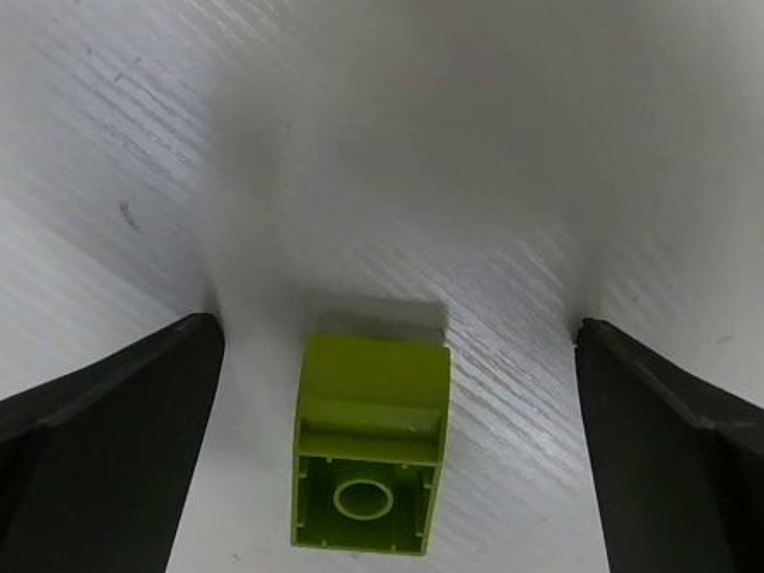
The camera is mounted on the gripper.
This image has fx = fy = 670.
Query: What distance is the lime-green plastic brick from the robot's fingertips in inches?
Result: 0.7 in
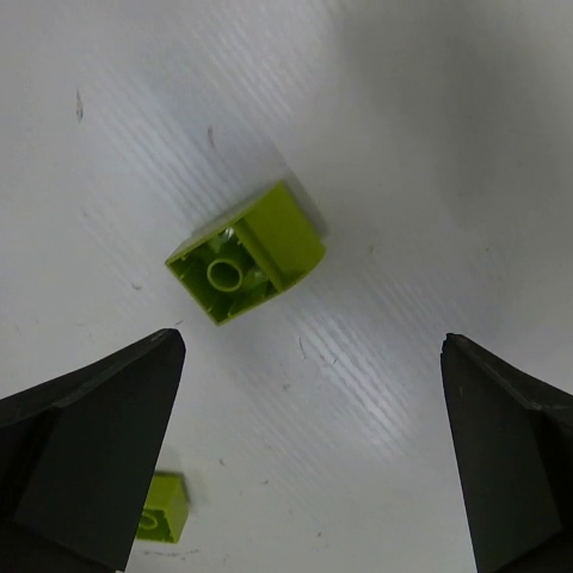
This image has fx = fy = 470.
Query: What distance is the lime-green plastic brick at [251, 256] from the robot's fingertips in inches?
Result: 1.6 in
